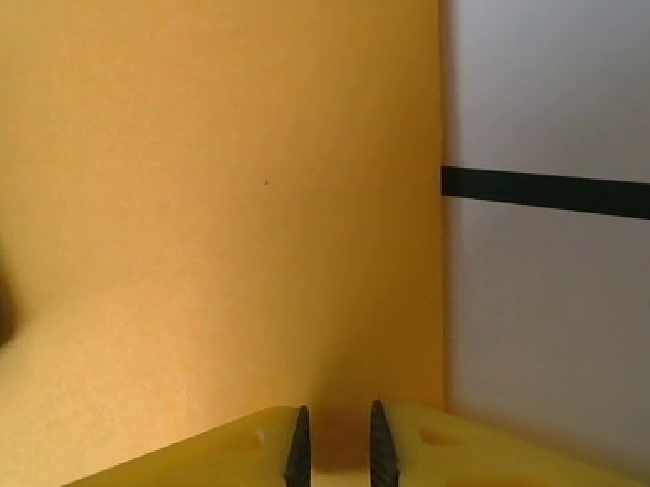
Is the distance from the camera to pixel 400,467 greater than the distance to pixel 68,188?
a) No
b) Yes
a
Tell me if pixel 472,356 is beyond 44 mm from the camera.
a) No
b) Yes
b
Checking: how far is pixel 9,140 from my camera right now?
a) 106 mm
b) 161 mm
a
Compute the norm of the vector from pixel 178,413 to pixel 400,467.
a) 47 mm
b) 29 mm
a
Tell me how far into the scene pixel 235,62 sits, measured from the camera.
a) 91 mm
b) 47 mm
a
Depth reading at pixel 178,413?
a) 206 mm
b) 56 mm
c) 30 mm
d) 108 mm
d
